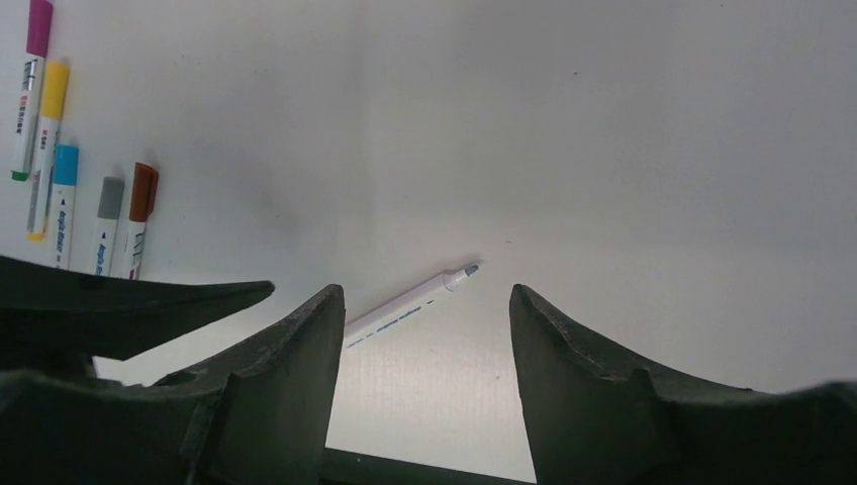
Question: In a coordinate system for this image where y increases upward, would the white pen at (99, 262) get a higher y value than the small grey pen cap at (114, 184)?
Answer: No

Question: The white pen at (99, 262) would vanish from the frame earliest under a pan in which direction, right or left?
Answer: Right

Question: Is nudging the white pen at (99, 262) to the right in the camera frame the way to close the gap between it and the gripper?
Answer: Yes

